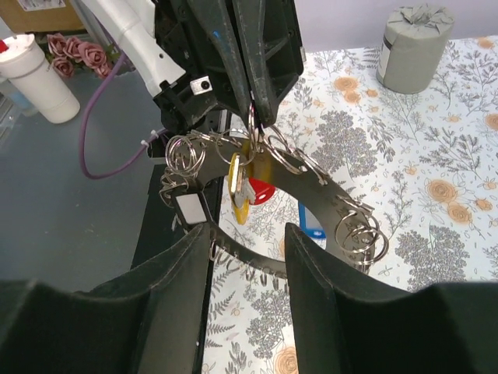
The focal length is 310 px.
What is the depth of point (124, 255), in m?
0.466
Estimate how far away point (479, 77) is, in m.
0.566
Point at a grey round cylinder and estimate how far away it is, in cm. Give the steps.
Position in the image: (417, 33)
Edge pixels: (383, 37), (441, 56)
Size in pixels = sqrt((441 - 383)^2 + (56 - 37)^2) = 61 px
True size: about 10.2 cm
Depth = focal length * true size / size in pixels = 310 * 10.2 / 61 = 51.8 cm
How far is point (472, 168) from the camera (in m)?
0.464
